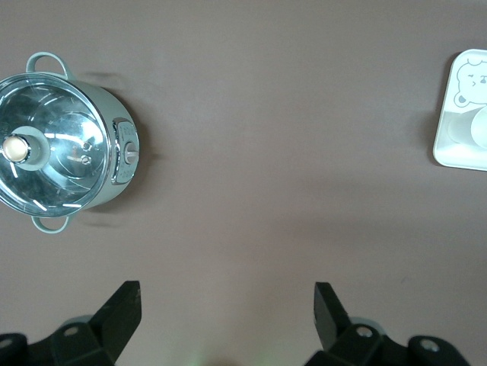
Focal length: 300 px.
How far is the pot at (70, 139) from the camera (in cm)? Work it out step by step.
Real size ≈ 26.1 cm
Opposite edges: (9, 205), (99, 87)
Size in pixels = √((99 - 9)² + (205 - 87)²) = 148 px
Depth = focal length · real size / size in pixels = 300 · 26.1 / 148 = 52.9 cm
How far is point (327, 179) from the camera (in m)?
0.610
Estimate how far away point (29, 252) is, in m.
0.669
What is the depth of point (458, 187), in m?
0.599
